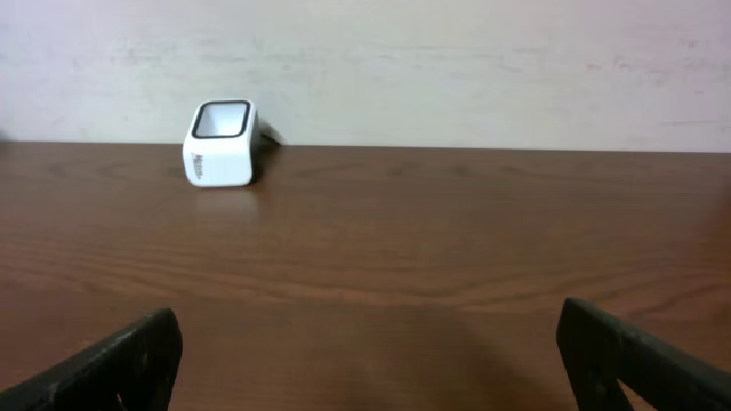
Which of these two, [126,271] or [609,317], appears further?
[126,271]

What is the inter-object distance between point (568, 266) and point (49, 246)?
540mm

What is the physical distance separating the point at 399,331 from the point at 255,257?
0.547 feet

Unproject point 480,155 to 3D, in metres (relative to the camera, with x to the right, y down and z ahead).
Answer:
(0.182, -0.074, 0.571)

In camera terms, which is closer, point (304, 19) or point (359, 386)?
point (359, 386)

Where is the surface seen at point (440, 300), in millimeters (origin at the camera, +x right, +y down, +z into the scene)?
(67, 84, 320)

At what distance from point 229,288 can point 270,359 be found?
0.092m

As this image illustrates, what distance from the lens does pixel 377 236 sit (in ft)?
1.314

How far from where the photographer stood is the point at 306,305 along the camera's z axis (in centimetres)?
31.9

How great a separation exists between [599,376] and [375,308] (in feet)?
0.791

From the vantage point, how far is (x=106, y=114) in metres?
0.618

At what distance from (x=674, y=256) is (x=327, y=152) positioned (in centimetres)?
45.1

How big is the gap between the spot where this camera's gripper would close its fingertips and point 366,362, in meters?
0.194

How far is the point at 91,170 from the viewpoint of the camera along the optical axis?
21.92 inches

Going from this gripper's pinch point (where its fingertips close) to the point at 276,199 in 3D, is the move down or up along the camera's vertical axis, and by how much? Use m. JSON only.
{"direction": "up", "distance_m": 0.041}

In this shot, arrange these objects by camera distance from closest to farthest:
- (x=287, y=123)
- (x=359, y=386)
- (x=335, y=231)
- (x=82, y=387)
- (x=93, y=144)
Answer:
(x=82, y=387) → (x=359, y=386) → (x=335, y=231) → (x=287, y=123) → (x=93, y=144)

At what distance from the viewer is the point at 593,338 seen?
0.263 feet

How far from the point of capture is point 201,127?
49.8 centimetres

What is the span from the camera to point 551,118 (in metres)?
0.558

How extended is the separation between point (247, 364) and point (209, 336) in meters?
0.045

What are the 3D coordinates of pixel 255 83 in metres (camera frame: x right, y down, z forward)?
(-0.165, -0.185, 0.570)

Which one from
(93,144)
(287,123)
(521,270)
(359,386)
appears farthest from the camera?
(93,144)

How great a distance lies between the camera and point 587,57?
510 millimetres

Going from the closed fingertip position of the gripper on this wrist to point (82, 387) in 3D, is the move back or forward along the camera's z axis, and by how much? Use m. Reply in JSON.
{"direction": "back", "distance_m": 0.031}

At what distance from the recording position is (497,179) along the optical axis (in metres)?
0.505

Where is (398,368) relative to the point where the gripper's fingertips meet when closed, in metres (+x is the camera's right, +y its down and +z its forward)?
(0.026, 0.083, 0.171)

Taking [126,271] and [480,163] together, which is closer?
[126,271]
